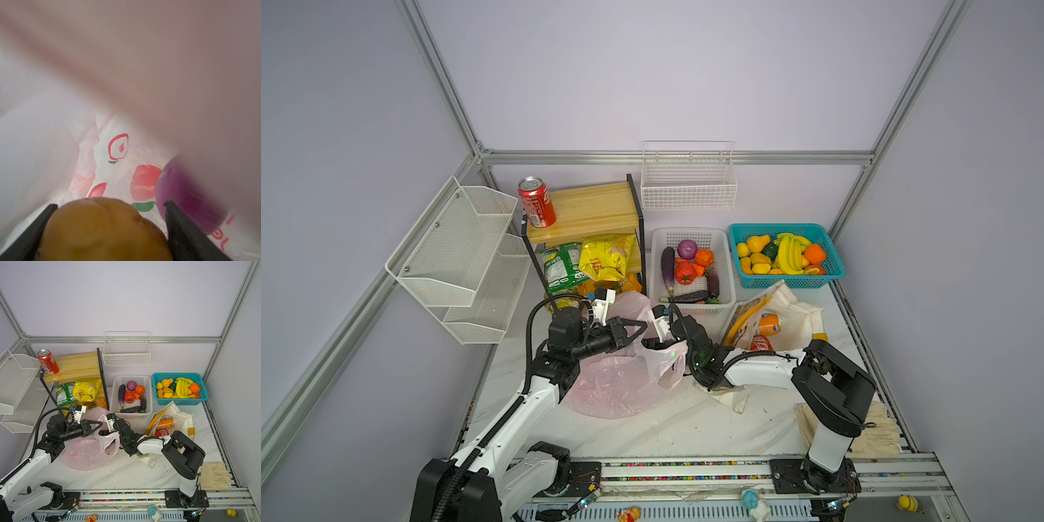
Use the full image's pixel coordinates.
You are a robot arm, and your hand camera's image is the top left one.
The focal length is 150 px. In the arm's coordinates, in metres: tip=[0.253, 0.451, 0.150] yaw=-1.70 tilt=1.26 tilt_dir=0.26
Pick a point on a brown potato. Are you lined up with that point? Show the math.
Brown potato: pixel (102, 227)
Where the gripper would land if lowered straight down: (108, 209)
Error right in the image ≈ 0.013 m (as if seen from straight overhead; perspective puts the point's pixel left of the landing spot)
Error up in the image ≈ -0.009 m
Image right, in the arm's axes = (cos(yaw), sin(yaw)) = (cos(-1.70), sin(-1.70)) = (-0.129, -0.992)
Image up, in the arm's axes = (-sin(yaw), cos(yaw)) = (0.992, -0.129)
Move = error right * image right + error up * image up = 0.013 * (-0.129, -0.992) + (-0.009) * (0.992, -0.129) = (-0.011, -0.012) m
New position = tip + move = (0.253, 0.451) + (-0.011, -0.012) = (0.242, 0.439) m
Distance to move = sqrt((-0.011)^2 + (-0.012)^2) = 0.016 m
Lined up (within 0.02 m)? 0.016 < 0.02, so yes
